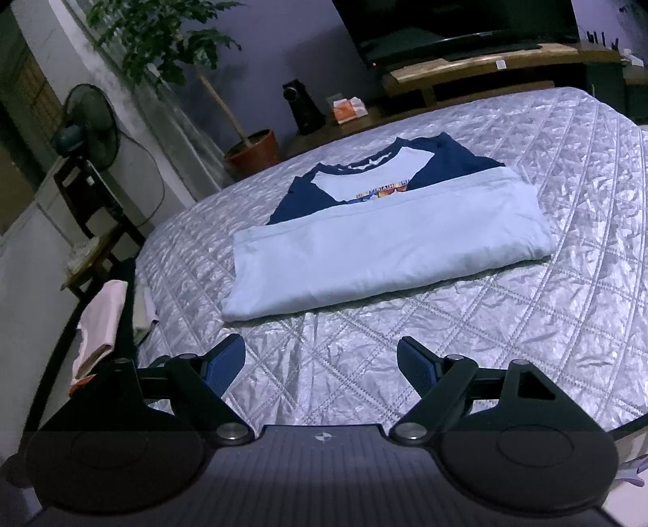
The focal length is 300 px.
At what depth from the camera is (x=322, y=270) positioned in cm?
33.4

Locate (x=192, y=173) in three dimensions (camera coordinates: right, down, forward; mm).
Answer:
(-587, -441, 1202)

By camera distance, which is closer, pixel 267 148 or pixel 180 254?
pixel 180 254

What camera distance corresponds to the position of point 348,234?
0.365 meters

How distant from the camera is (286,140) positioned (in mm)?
1274

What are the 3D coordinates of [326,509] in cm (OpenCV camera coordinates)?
(0.0, 3.6, 3.5)

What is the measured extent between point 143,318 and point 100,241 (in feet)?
3.669

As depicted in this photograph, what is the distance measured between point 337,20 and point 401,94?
49.1cm

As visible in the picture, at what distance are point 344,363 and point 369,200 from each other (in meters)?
0.227

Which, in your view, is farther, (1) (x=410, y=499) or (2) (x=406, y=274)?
(2) (x=406, y=274)

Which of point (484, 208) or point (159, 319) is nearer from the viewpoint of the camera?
point (484, 208)

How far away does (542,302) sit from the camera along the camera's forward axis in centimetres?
20.3

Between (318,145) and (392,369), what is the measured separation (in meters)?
0.926

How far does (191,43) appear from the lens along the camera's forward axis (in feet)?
2.416

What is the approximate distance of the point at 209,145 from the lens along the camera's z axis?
1.220 m

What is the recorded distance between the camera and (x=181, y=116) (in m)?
1.078

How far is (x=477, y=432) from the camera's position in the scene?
5.0cm

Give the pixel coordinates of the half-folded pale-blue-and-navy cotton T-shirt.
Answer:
(389, 238)
